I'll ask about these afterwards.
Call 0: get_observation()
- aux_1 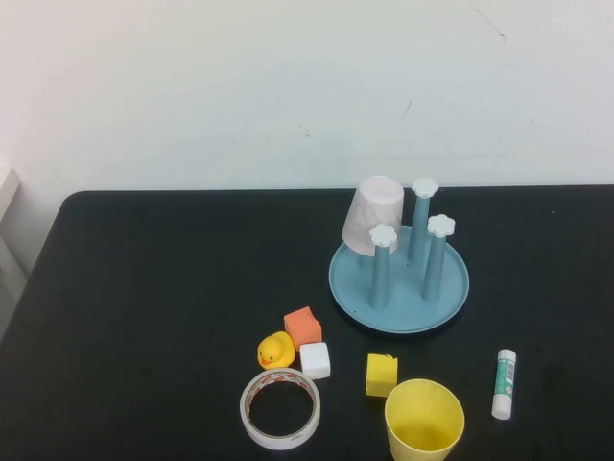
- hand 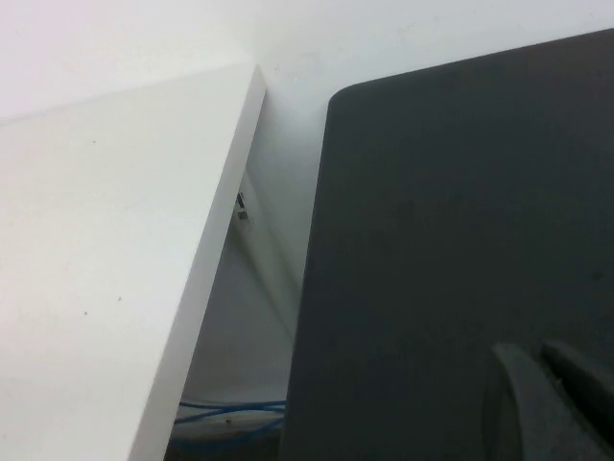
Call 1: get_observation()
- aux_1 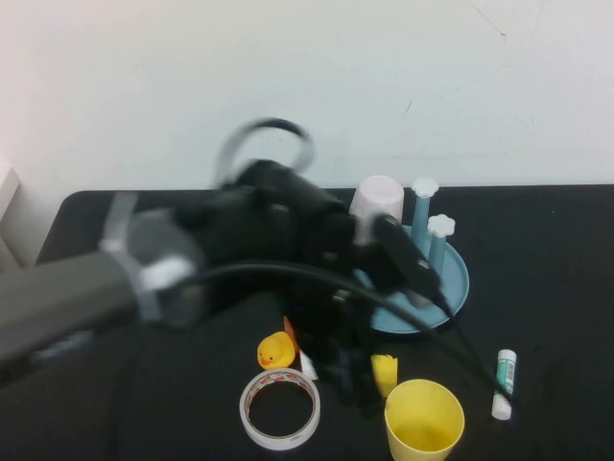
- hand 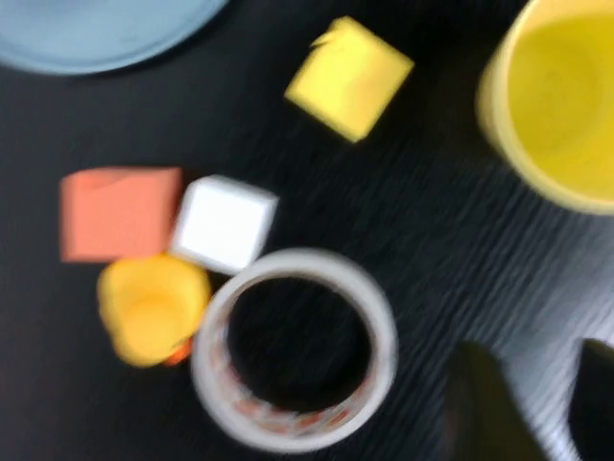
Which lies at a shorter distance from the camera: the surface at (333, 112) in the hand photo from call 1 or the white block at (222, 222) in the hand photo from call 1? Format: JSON {"answer": "surface at (333, 112) in the hand photo from call 1"}
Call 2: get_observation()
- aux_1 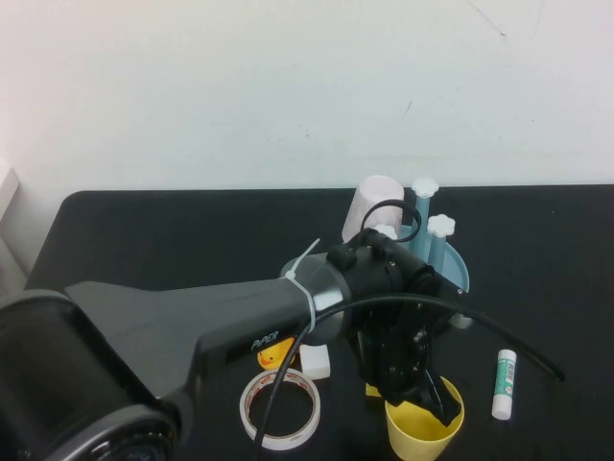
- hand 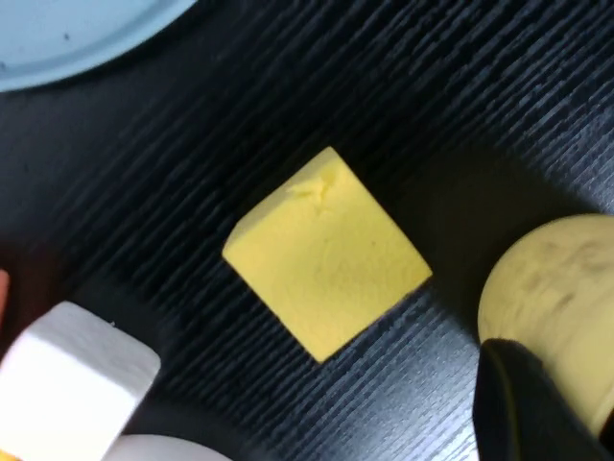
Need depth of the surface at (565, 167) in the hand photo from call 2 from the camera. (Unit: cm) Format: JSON {"answer_cm": 16}
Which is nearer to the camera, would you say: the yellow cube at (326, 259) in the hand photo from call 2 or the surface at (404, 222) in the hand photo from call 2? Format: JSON {"answer": "yellow cube at (326, 259) in the hand photo from call 2"}
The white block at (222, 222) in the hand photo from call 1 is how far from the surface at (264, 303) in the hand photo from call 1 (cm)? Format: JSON {"answer_cm": 5}
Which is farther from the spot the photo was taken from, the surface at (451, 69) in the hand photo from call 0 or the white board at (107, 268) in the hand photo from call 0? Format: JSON {"answer": "surface at (451, 69) in the hand photo from call 0"}
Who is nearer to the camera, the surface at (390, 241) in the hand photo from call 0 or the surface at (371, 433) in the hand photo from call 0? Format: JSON {"answer": "surface at (371, 433) in the hand photo from call 0"}
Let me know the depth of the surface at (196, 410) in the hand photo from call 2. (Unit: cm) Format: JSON {"answer_cm": 18}
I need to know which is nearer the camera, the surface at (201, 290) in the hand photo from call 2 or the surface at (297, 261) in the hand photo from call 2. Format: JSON {"answer": "surface at (297, 261) in the hand photo from call 2"}
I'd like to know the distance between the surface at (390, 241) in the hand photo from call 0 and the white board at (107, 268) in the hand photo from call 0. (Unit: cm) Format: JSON {"answer_cm": 23}
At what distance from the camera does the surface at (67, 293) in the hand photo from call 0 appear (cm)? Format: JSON {"answer_cm": 47}
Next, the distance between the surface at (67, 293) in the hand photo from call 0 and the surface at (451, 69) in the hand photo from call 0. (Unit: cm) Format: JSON {"answer_cm": 40}
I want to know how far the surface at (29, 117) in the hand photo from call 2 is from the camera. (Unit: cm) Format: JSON {"answer_cm": 16}
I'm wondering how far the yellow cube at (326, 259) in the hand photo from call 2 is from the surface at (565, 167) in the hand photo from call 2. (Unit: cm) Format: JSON {"answer_cm": 8}
